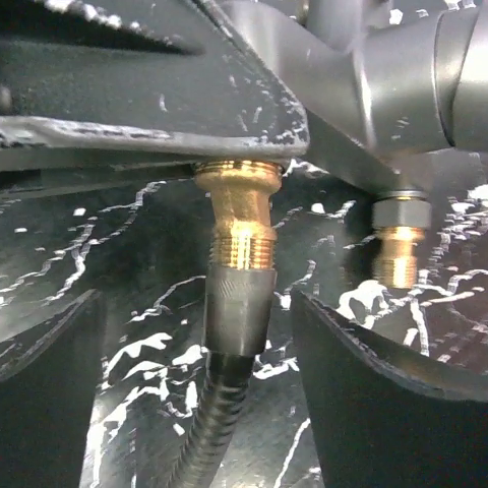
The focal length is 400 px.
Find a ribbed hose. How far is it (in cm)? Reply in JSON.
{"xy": [209, 436], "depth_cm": 12.7}
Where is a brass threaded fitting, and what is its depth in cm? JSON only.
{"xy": [394, 266], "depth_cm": 21.0}
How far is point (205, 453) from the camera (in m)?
0.128
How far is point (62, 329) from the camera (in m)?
0.105
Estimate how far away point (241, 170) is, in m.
0.105
